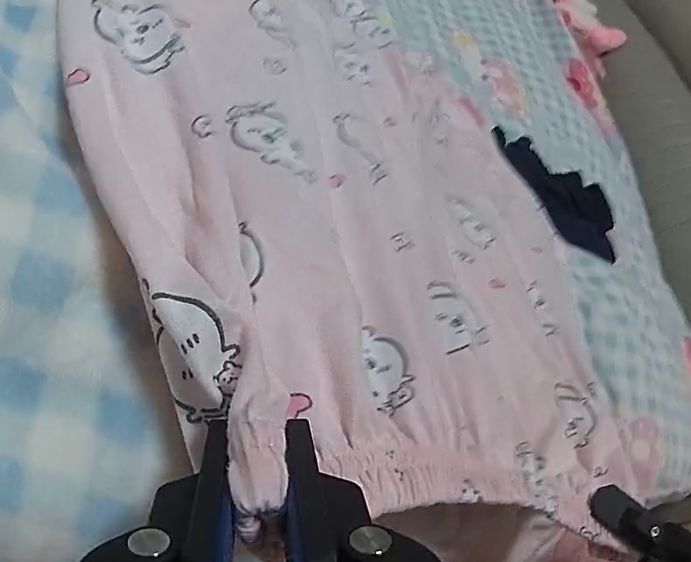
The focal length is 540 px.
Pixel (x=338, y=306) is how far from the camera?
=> 0.192 m
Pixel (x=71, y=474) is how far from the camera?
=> 0.117 m
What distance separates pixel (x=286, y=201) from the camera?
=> 0.205 m
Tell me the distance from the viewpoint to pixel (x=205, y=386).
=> 0.125 m
